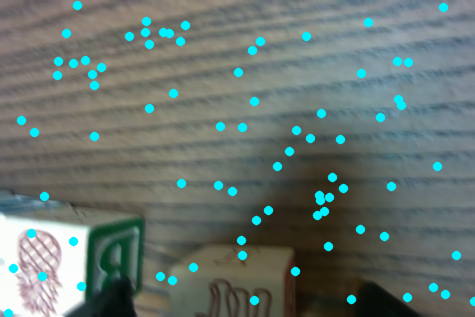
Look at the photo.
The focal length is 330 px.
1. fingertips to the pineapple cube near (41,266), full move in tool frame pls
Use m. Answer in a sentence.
I'd say 0.06 m to the left, 0.01 m up and 0.00 m forward.
